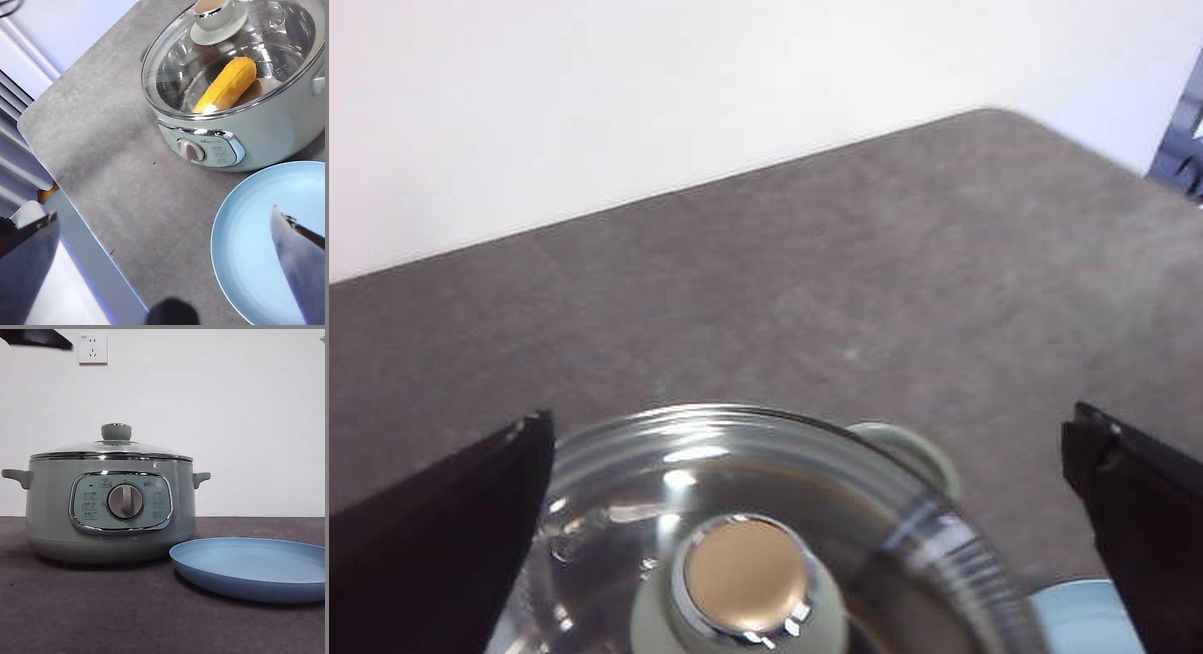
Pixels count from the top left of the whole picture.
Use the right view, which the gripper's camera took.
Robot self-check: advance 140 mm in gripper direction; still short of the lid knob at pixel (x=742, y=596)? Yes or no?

no

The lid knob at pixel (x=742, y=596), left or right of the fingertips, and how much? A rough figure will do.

left by 2 cm

